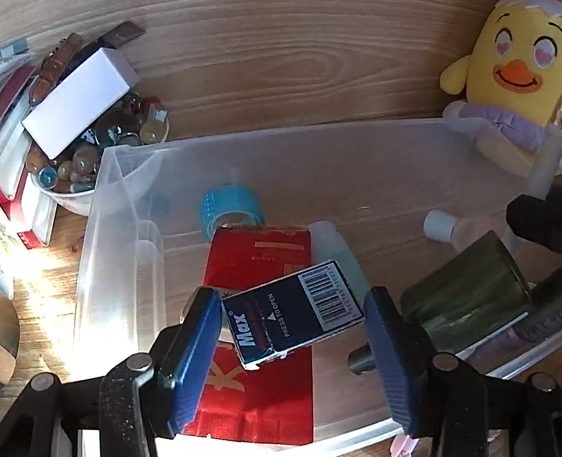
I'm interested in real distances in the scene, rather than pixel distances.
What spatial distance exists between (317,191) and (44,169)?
18.6 centimetres

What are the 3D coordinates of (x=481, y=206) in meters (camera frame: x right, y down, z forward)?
(0.155, -0.016, 0.234)

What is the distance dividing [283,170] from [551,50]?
0.24 metres

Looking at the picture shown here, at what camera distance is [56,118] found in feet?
0.57

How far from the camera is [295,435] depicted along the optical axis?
4.16 inches

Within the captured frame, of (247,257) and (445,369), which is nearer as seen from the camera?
(445,369)

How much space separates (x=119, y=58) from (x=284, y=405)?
230 millimetres

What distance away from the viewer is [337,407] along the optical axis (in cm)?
15.9

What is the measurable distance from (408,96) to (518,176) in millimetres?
182

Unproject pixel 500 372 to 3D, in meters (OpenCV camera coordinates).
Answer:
(0.077, 0.053, 0.097)

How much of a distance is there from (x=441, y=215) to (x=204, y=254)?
0.17 metres

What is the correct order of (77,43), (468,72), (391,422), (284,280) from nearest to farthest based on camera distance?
(391,422), (284,280), (77,43), (468,72)

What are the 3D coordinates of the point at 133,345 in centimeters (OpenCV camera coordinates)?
(-7.3, 5.8, 15.3)

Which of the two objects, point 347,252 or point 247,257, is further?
point 347,252

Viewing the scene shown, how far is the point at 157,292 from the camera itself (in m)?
0.20

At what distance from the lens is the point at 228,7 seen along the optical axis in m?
0.22

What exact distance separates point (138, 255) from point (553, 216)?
21.4 cm

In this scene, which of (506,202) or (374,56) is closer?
(506,202)

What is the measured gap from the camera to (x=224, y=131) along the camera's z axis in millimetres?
304

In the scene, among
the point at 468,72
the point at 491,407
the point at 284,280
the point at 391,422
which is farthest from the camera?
the point at 468,72

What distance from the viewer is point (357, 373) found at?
0.17 meters

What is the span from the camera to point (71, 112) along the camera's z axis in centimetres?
17.5

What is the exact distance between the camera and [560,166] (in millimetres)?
203
